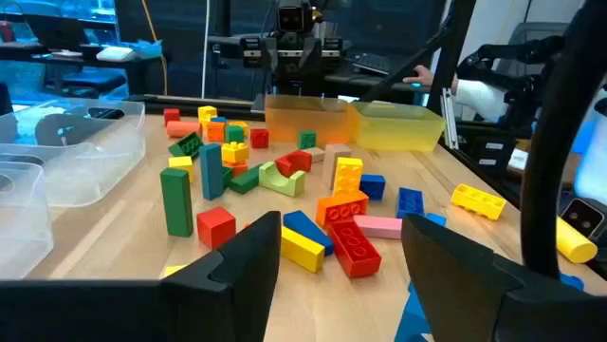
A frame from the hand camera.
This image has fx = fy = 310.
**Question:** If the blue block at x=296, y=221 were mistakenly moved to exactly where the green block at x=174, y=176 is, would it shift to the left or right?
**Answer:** left

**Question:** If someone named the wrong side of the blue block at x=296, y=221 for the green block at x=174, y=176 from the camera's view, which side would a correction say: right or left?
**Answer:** left

